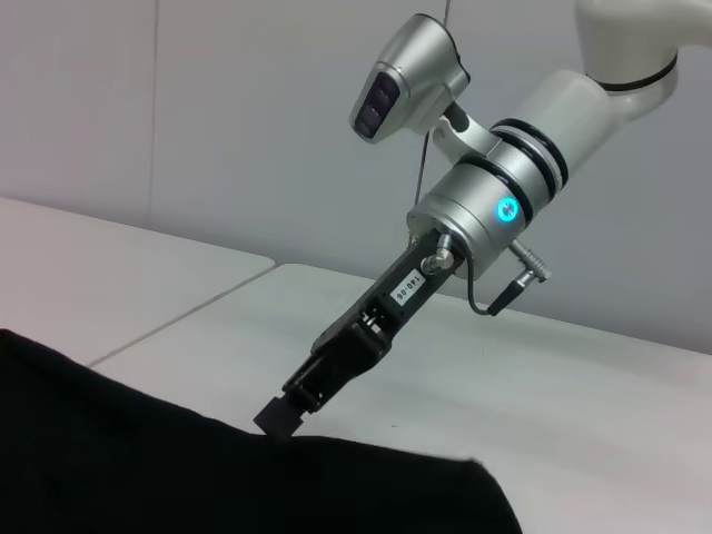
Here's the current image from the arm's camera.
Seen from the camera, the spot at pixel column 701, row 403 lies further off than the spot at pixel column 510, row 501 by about 18.8cm.
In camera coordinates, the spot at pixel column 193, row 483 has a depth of 41.4cm.
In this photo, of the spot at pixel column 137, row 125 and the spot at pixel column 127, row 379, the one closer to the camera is the spot at pixel column 127, row 379.
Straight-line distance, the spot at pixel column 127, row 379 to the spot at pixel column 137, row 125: 50.0cm.
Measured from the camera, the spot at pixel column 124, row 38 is 89.7cm away.
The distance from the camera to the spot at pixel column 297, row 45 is 83.4cm.
